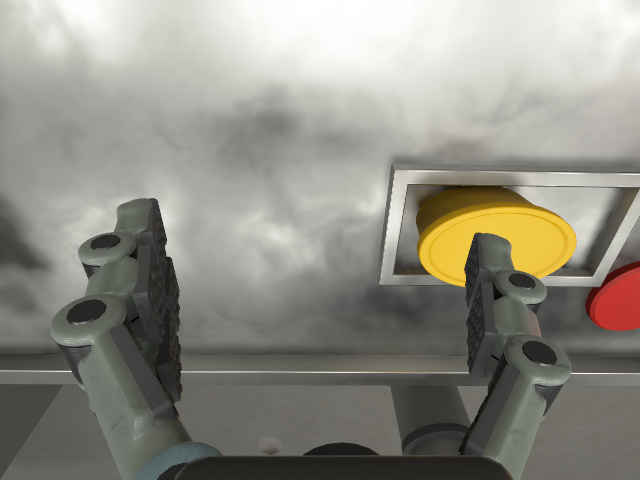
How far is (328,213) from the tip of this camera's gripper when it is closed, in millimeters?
182

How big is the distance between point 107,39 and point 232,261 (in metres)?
0.20

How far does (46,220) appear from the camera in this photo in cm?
32.7

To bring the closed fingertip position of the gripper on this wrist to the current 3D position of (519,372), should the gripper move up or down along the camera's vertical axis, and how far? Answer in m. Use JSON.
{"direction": "down", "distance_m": 0.028}

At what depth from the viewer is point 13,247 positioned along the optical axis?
13.45 inches

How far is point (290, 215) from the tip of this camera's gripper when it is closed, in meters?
0.18

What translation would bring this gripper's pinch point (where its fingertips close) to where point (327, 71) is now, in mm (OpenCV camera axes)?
(5, -126, 117)

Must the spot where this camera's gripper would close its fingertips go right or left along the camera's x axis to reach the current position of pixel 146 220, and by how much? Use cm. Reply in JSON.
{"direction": "left", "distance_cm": 5.6}

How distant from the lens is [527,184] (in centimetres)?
29.7

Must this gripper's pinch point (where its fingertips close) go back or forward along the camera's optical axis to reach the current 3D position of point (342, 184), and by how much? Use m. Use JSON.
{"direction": "forward", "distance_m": 0.165}

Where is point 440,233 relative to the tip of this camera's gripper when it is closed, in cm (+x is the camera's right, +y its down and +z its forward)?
(9.0, -0.9, 12.8)

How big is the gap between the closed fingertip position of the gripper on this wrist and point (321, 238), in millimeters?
194

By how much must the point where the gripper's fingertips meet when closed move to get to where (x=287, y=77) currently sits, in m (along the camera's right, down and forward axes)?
(-0.024, -0.122, 0.119)

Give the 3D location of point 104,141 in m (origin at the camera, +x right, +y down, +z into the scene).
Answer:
(-0.171, -0.078, 0.289)

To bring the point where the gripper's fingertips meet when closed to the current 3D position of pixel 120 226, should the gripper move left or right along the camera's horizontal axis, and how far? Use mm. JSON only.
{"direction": "left", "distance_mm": 64}

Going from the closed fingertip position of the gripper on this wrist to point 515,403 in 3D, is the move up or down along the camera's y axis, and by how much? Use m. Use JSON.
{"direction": "down", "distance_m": 0.032}

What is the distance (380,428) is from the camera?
2041 mm

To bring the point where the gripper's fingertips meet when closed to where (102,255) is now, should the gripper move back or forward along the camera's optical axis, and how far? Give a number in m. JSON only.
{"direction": "back", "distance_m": 0.045}

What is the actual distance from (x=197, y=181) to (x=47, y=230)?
0.15m

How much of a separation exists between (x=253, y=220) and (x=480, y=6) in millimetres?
233
